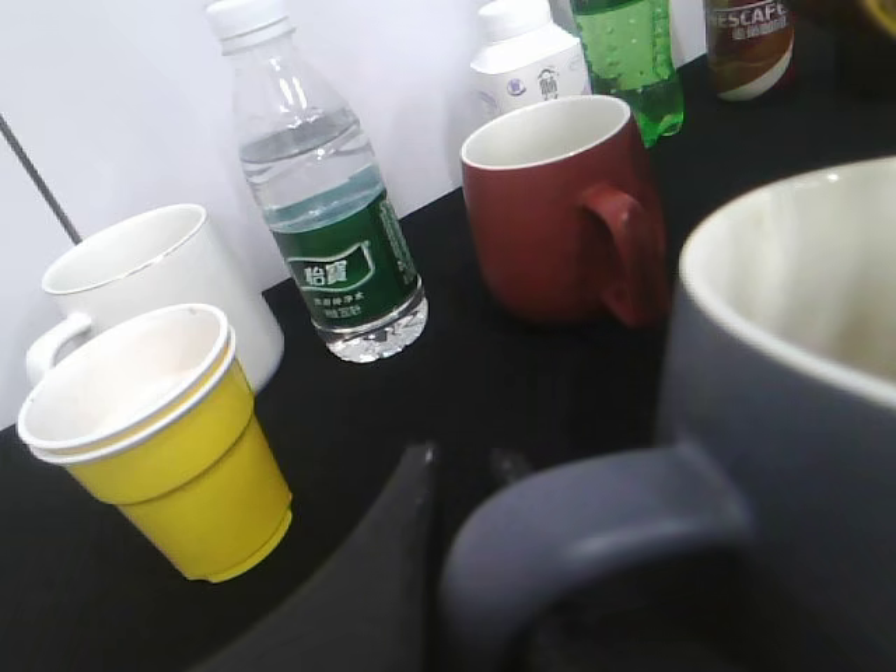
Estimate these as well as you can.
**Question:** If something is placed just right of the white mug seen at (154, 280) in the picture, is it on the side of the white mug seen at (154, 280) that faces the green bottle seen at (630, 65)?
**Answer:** yes

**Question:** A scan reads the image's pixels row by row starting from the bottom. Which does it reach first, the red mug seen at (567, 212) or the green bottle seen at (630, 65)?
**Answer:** the red mug

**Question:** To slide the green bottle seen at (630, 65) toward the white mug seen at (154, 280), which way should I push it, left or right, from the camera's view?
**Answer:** left

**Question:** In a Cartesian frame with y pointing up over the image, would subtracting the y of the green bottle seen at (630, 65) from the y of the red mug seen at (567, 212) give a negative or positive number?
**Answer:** negative

